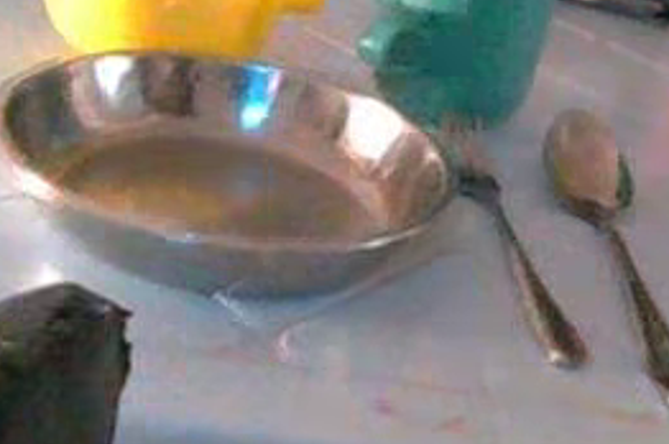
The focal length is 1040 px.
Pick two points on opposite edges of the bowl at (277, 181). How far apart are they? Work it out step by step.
True size: about 14.8 cm
Edge pixels: (11, 156), (451, 198)
Apparent size = sqrt((451 - 11)^2 + (198 - 156)^2) = 442 px
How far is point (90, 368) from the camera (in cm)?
9.1
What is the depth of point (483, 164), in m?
0.457
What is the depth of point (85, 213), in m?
0.309
